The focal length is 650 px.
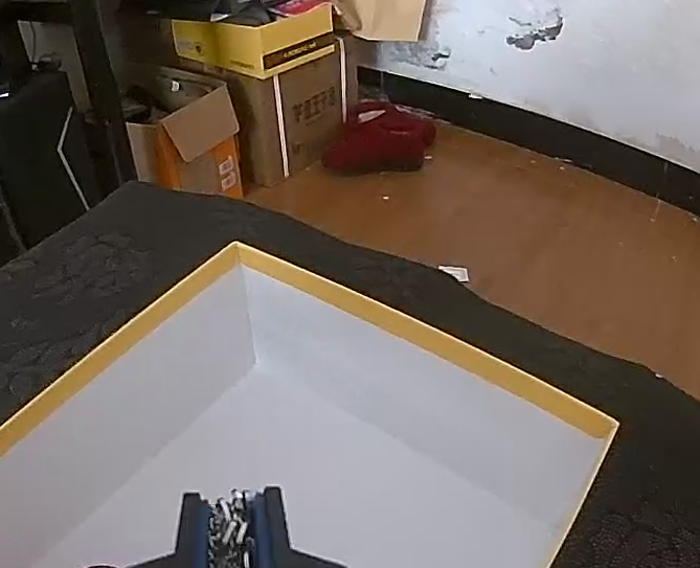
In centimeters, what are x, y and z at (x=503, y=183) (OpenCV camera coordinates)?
(37.4, -24.4, 150.6)

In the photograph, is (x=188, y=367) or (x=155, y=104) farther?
(x=155, y=104)

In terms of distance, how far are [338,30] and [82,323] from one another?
3.863ft

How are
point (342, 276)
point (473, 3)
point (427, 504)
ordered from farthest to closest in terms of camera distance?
point (473, 3)
point (342, 276)
point (427, 504)

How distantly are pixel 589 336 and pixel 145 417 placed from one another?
96.1 centimetres

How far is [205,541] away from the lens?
0.332 feet

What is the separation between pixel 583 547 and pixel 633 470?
7.2 centimetres

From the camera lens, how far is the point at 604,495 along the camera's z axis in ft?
1.222

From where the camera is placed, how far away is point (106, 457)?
34.5 cm

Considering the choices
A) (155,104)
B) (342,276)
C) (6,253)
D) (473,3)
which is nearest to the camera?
(342,276)

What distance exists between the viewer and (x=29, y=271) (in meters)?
0.537

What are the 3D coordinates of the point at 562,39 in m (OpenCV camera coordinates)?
(0.526, -0.589, 1.409)

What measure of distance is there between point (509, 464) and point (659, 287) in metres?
1.073

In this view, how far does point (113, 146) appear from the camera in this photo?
3.287ft

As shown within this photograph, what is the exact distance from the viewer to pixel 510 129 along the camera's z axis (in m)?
1.622

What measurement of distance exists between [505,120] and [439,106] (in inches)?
7.54

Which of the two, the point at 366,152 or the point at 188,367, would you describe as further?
the point at 366,152

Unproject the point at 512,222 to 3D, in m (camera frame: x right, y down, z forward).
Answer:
(0.361, -0.140, 1.388)

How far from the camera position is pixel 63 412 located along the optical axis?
12.01 inches

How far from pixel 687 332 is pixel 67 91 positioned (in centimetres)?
125.0

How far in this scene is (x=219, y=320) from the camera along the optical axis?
0.392 meters

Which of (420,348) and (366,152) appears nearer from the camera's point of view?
(420,348)

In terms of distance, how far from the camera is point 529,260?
1292 mm
